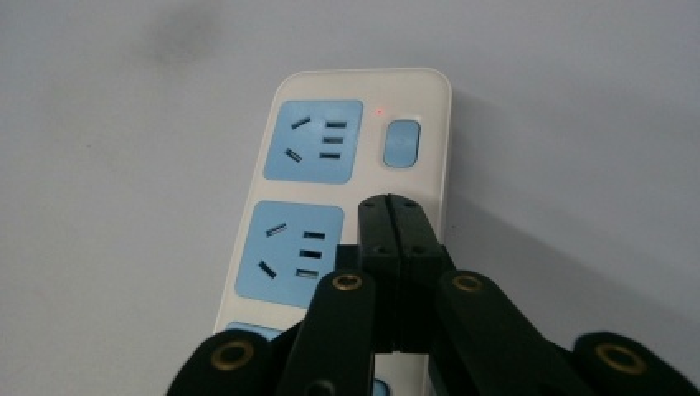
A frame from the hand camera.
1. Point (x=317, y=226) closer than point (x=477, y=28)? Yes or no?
Yes
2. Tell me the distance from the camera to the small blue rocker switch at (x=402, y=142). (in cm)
Approx. 12.3 cm
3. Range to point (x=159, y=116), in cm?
Approx. 19.7 cm
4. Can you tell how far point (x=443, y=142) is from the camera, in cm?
Approx. 12.1 cm
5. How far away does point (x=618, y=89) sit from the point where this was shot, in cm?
Approx. 14.0 cm
